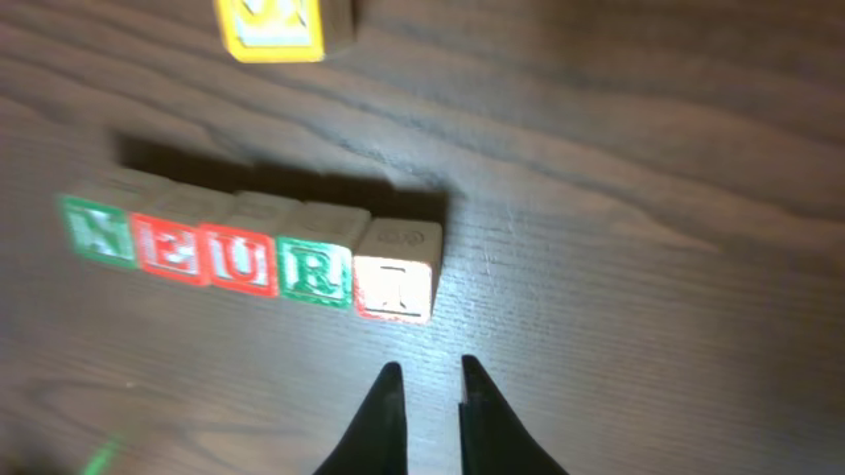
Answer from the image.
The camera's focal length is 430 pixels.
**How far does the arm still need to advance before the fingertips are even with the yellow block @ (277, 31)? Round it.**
6 cm

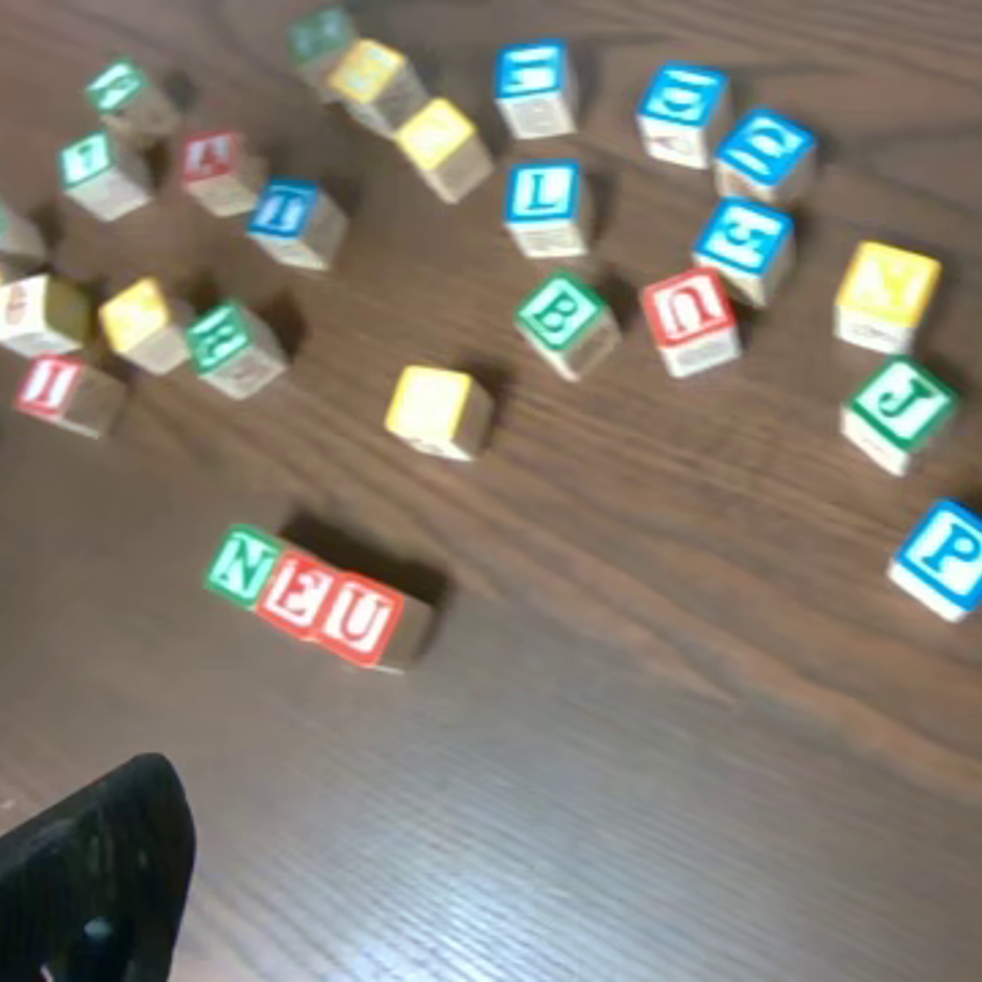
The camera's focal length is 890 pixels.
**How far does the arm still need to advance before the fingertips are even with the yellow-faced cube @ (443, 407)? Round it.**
28 cm

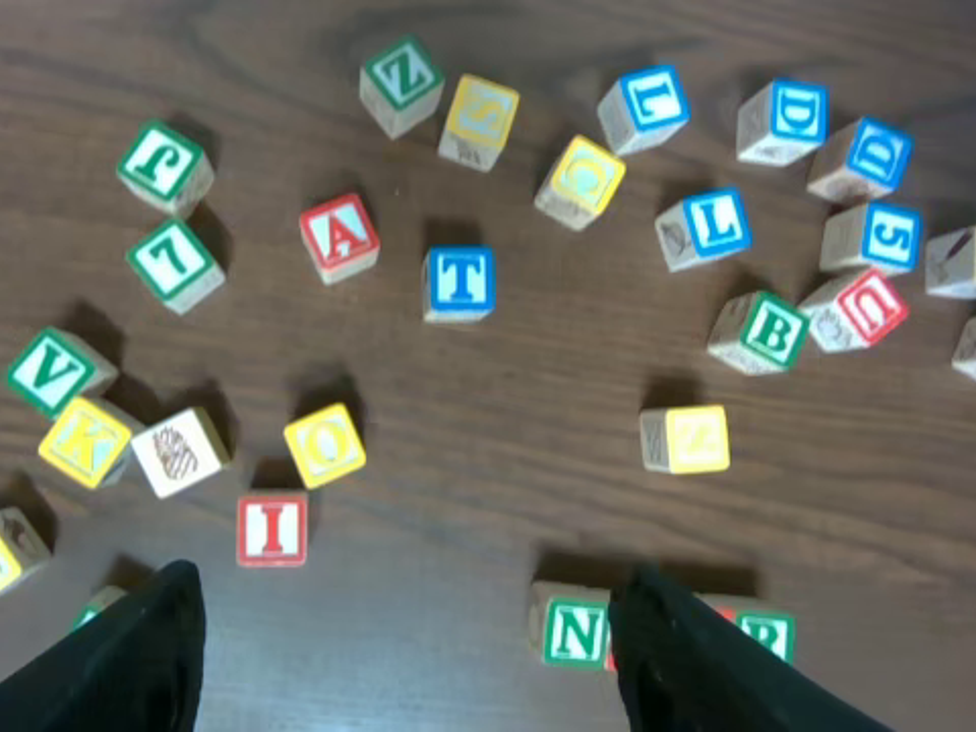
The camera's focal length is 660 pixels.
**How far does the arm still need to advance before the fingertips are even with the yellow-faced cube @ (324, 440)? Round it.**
18 cm

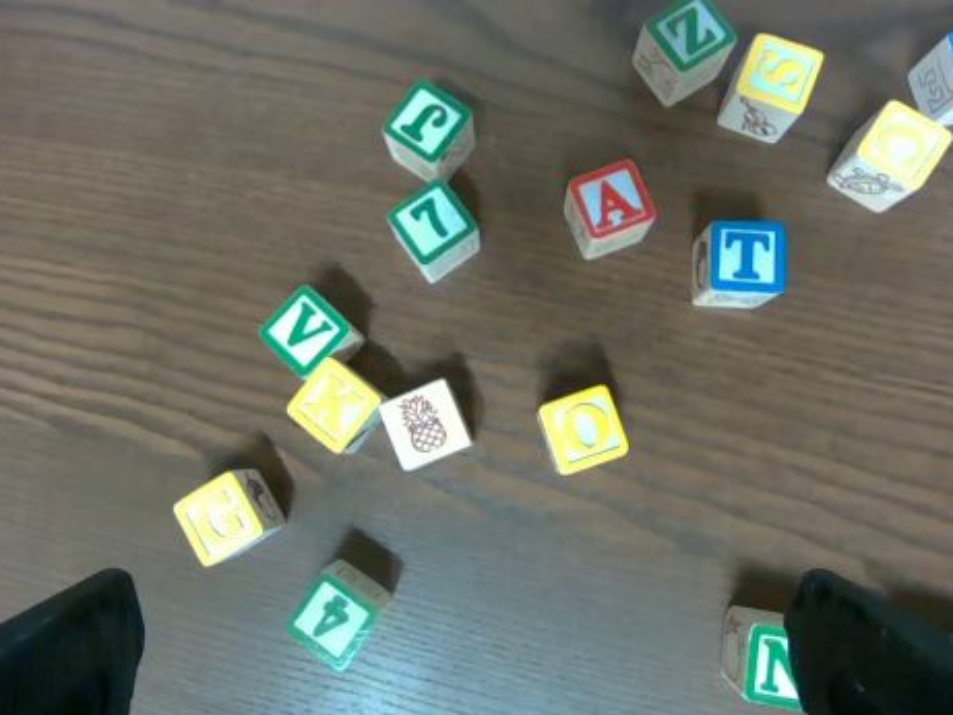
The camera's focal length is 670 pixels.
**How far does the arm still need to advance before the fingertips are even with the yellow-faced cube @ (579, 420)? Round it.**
17 cm

